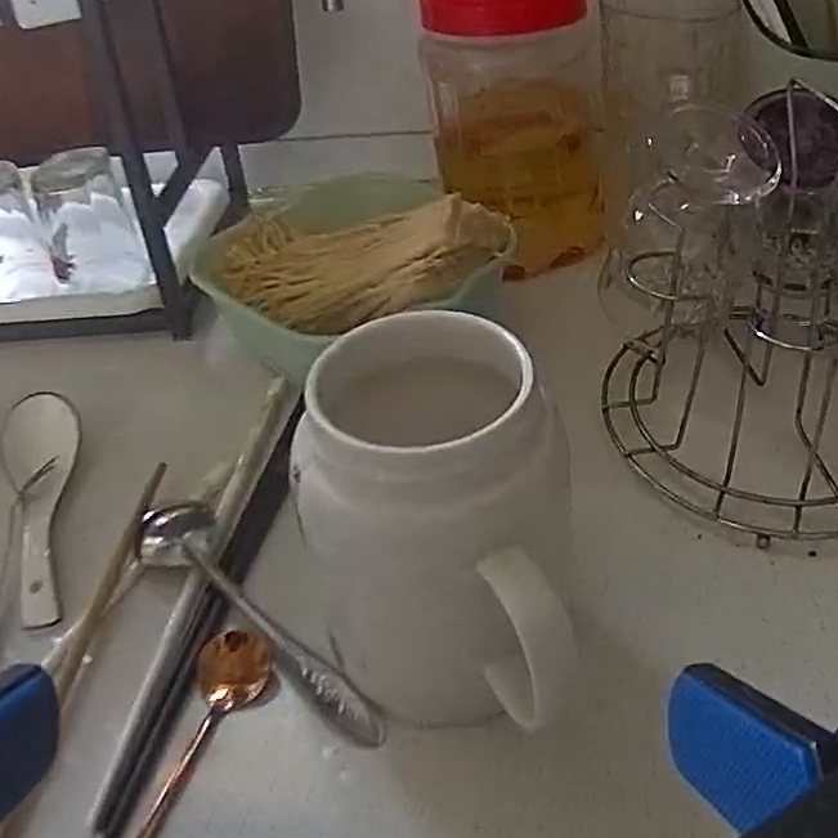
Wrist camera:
Input: Grasp planning: width of the white jar located at (431, 465)?
A: 5 centimetres B: 8 centimetres
Output: B: 8 centimetres
Input: What's the span of the white jar located at (431, 465) along its longest direction?
A: 14 centimetres B: 8 centimetres
Output: A: 14 centimetres
Input: The white jar located at (431, 465) — depth?
A: 26 centimetres B: 47 centimetres C: 14 centimetres D: 84 centimetres
Output: A: 26 centimetres
Input: Need depth of the metal spoon located at (174, 534) from the camera.
A: 10 centimetres B: 41 centimetres C: 20 centimetres D: 84 centimetres
Output: B: 41 centimetres
Input: In the actual world, the metal spoon located at (174, 534) is how far from the white jar located at (431, 465)?
A: 19 centimetres B: 37 centimetres
Output: A: 19 centimetres
